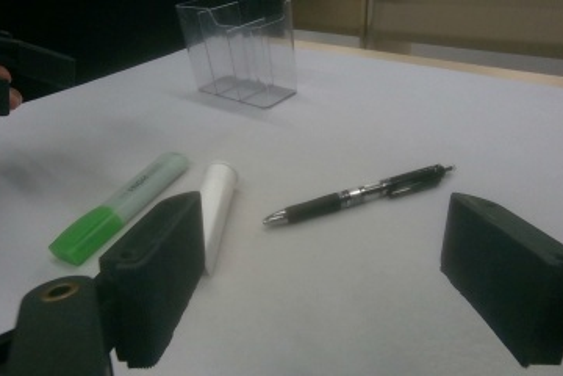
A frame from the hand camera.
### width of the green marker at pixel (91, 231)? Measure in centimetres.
I'd estimate 2.2 centimetres.

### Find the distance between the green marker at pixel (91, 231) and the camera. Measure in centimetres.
Around 22.3 centimetres.

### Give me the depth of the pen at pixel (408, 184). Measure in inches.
The depth is 9.7 inches.

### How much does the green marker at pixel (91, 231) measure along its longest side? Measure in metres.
It comes to about 0.116 metres.

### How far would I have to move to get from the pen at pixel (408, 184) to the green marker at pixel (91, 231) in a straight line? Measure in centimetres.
Straight line: 22.0 centimetres.

